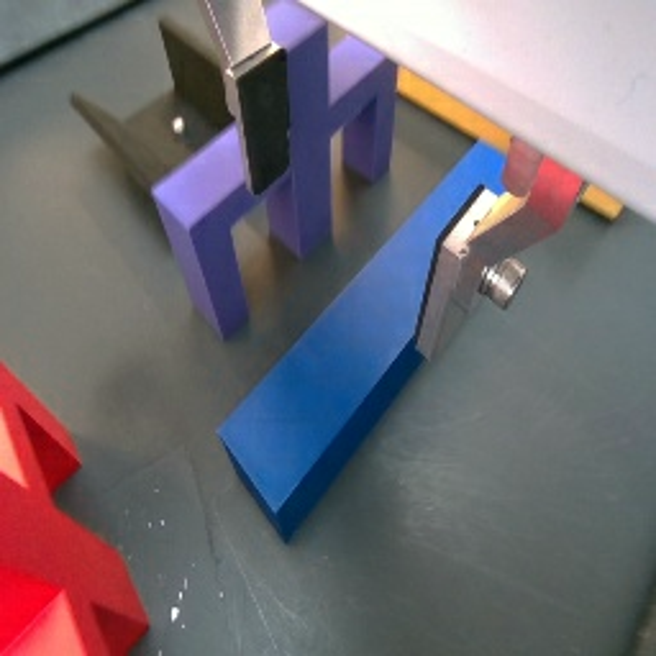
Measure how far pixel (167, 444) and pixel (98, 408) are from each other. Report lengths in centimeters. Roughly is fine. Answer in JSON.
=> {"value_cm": 4}
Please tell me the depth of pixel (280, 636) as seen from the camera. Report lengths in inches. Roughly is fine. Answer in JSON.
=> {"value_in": 6}
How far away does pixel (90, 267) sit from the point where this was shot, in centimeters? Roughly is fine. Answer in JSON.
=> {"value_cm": 26}
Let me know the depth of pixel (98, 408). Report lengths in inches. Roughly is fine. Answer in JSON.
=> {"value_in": 8}
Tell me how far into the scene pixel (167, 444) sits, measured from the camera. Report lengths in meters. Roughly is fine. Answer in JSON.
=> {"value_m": 0.20}
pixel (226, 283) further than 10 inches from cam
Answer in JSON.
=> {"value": false}
